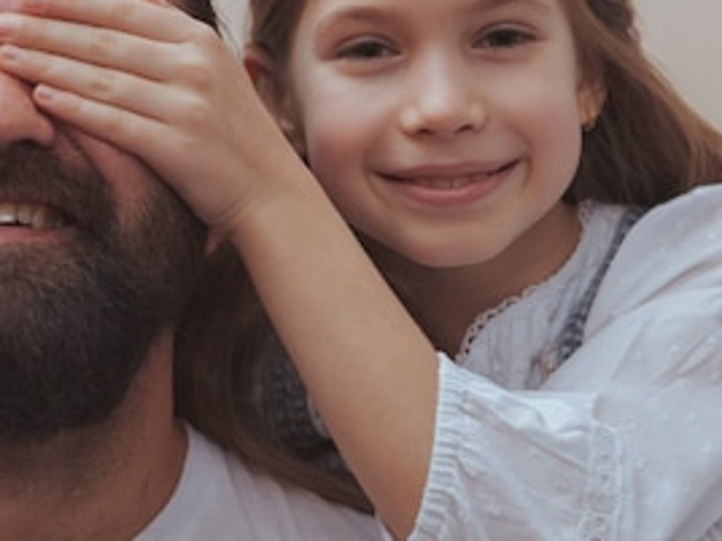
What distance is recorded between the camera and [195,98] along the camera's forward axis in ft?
3.73

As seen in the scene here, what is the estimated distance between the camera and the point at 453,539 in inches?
43.9

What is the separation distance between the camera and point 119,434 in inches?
49.2

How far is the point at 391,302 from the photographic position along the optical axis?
3.81 ft

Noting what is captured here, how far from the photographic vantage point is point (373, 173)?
138 centimetres

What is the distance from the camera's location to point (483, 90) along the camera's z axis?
1.35 m

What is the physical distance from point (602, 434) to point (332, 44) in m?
0.37

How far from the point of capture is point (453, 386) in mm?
1136

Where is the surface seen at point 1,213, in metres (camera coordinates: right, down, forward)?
(-0.21, -0.03, 1.14)

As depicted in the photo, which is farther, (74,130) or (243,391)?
(243,391)

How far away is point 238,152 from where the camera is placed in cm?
115

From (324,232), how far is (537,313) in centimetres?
28

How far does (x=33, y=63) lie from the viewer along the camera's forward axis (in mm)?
1126

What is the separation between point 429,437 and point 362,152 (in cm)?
30

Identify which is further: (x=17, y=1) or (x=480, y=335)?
(x=480, y=335)

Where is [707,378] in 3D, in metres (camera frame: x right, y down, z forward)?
(0.22, 0.07, 1.26)

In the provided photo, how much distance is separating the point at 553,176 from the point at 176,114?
340mm

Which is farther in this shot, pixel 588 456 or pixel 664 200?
pixel 664 200

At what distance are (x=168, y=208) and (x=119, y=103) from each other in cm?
9

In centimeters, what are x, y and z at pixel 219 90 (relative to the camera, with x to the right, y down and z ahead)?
(-8, -10, 115)

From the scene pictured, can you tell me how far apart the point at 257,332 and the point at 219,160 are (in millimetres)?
289
